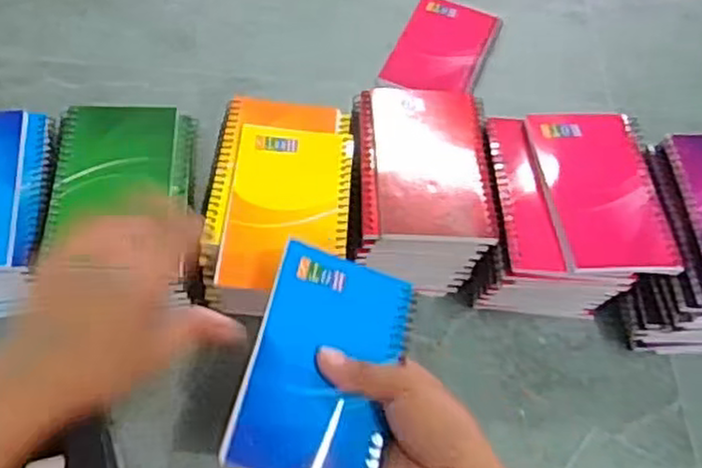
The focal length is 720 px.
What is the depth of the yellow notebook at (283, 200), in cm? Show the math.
Opposite edges: (265, 126), (265, 298)
Real size ≈ 11.7 cm
Apparent size = 298 − 126 = 172 px
Distance from the camera = focal length × real size ÷ apparent size = 720 × 11.7 ÷ 172 = 49.0 cm
